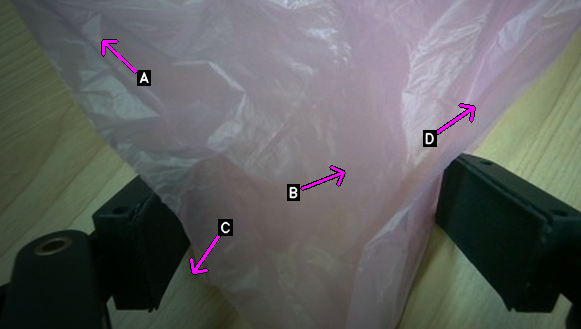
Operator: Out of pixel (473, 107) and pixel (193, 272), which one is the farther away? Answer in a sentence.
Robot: Pixel (473, 107) is further away.
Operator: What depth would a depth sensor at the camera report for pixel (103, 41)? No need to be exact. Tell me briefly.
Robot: Maybe 5 inches.
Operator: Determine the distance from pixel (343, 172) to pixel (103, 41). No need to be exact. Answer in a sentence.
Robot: They're about 4 inches apart.
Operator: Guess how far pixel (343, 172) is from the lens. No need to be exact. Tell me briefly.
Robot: 4 inches, roughly.
